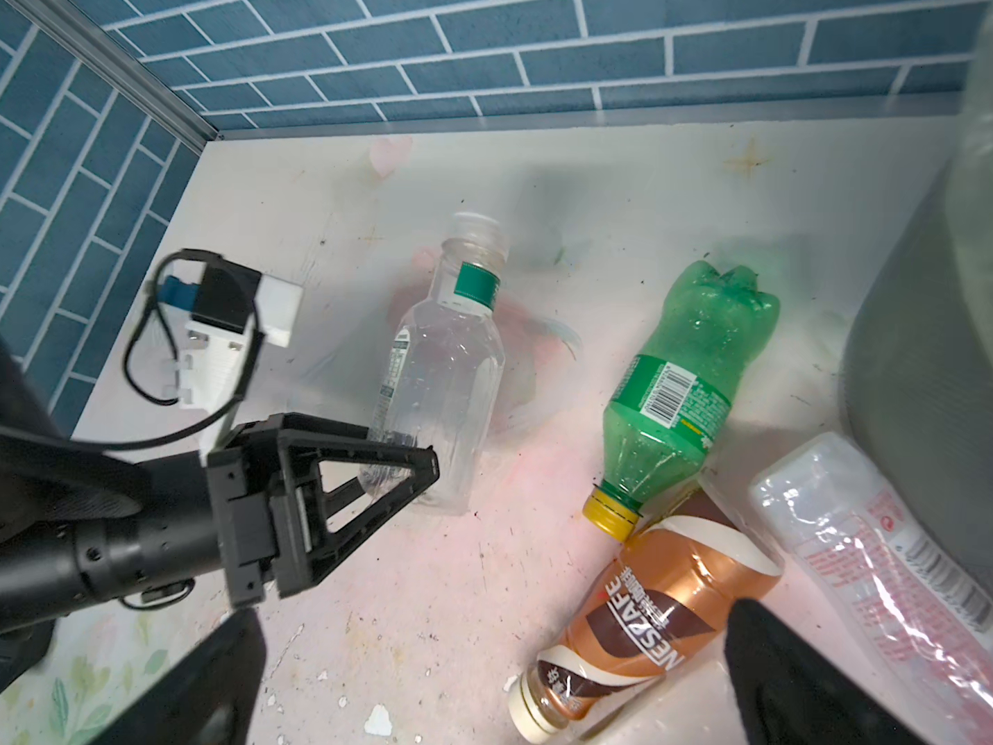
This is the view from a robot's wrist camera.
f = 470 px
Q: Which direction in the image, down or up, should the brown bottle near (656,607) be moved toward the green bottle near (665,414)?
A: up
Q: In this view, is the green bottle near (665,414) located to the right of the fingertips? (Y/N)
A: Y.
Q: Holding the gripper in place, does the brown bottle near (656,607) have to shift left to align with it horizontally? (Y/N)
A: Y.
